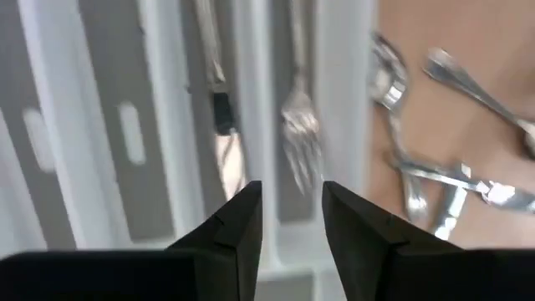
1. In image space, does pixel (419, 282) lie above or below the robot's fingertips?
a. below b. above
a
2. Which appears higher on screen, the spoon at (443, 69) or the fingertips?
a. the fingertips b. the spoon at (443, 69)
b
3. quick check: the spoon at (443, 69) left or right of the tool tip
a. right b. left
a
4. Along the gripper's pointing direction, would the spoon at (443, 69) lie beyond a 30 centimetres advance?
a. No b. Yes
a
